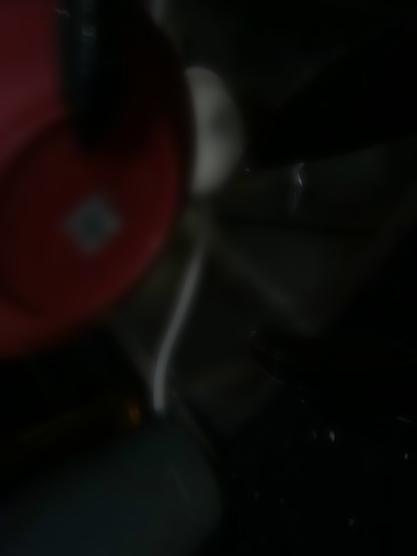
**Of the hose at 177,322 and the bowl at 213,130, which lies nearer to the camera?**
hose

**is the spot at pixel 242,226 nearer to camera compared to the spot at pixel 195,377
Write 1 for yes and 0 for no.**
0

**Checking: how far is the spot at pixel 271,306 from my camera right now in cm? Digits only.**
46.0

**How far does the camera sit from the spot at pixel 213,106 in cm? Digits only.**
44.5

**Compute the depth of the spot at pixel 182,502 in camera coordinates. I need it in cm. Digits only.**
27.9

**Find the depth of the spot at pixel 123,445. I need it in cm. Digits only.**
30.7

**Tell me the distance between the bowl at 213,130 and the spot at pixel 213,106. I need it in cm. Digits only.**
2.7

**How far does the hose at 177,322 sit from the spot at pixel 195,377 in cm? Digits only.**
5.8

